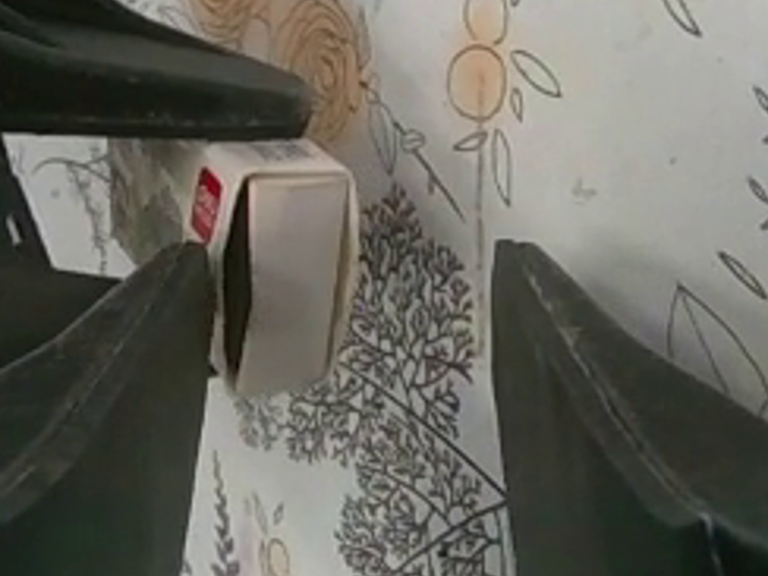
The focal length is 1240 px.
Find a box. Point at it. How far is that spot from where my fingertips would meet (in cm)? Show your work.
Where the fingertips would meet: at (348, 271), depth ~ 14.9 cm
Box: at (272, 209), depth ~ 15.3 cm
Forward = object depth - fingertip depth = 15.3 - 14.9 = 0.4 cm
Right of the fingertips ~ -0.9 cm
Down from the fingertips ~ -0.7 cm
Distance = sqrt(forward**2 + right**2 + down**2) = sqrt(0.4**2 + (-0.9)**2 + (-0.7)**2) = 1.2 cm
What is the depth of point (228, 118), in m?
0.16
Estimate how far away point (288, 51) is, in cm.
22.3
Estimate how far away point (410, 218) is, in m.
0.19
